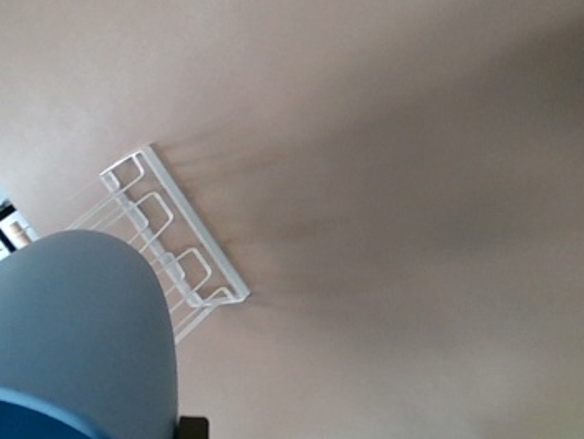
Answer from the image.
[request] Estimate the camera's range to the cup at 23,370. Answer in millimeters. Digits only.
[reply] 113
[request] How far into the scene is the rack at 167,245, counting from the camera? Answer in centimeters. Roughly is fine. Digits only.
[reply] 86
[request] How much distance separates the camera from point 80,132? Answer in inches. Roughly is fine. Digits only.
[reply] 33
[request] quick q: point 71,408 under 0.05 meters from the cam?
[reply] No.
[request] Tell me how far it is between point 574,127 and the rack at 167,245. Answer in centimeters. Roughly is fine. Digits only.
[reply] 57
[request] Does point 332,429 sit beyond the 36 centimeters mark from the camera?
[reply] Yes.
